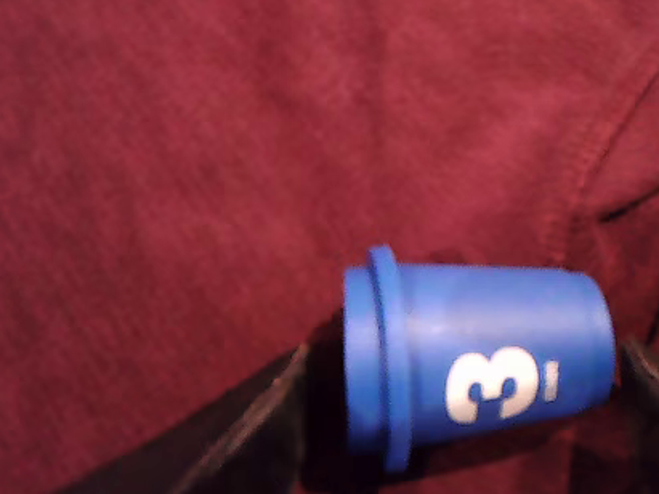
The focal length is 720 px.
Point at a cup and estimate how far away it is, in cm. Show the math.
Pixel: (456, 350)
Opposite edges: (345, 359), (614, 359)
Apparent size = 614 − 345 = 269 px
Real size ≈ 4.5 cm
Depth = focal length × real size / apparent size = 720 × 4.5 / 269 = 12.0 cm
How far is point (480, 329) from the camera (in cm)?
11.3
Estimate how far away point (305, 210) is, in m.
0.152
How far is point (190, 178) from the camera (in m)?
0.152
